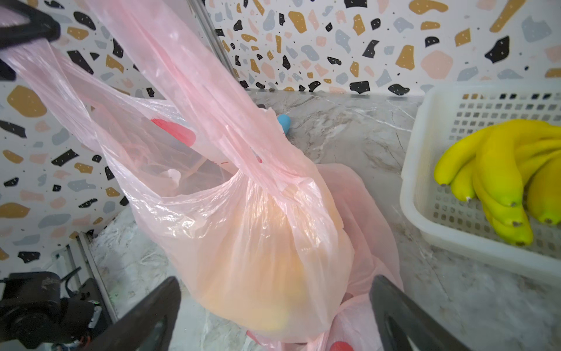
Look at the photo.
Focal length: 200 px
Q1. What's the planar correction from the current tool axis to the white basket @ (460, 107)? [centimeters] Roughly is fine.
A1. 30 centimeters to the right, then 3 centimeters up

Q2. Where does the yellow banana @ (460, 152) sit laterally compared with the fingertips? [centimeters] Roughly is fine.
A2. 28 centimeters to the right

Q3. From this vantage point, how far off is the white basket? [centimeters] Roughly is fine.
A3. approximately 33 centimeters

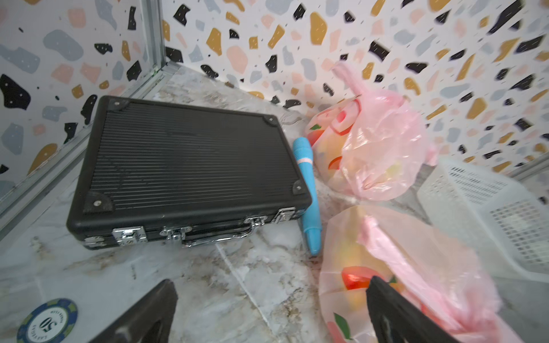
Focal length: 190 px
Q4. Where does the blue toy microphone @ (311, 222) sit laterally compared with the fingertips? [centimeters] Roughly is fine.
A4. 7 centimeters to the right

Q5. From this vantage point, how far off is the black case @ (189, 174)? [centimeters] Roughly is fine.
A5. approximately 25 centimeters

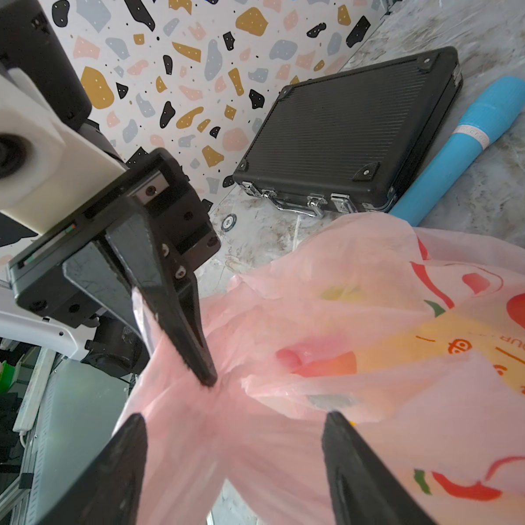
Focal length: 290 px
Q6. Where does the blue cylinder sit laterally compared with the fingertips? [centimeters] Roughly is fine.
A6. 26 centimeters to the right

Q7. From this vantage point, how far off is the blue cylinder? [centimeters] Roughly is fine.
A7. approximately 31 centimeters

